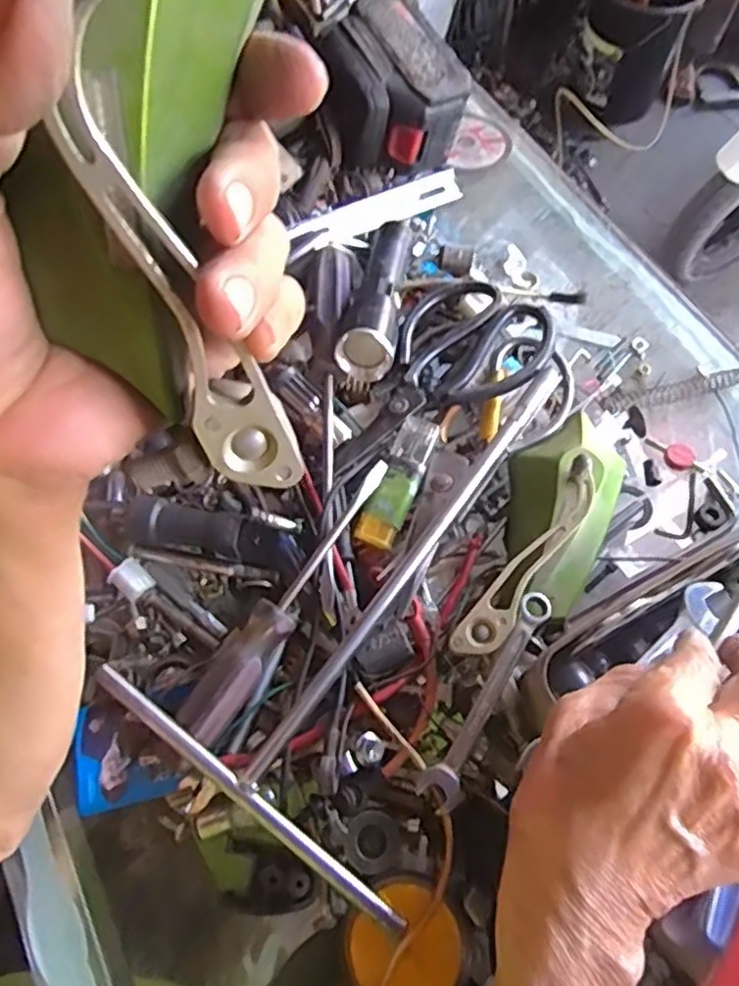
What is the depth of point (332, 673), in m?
0.35
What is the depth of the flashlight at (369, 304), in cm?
43.2
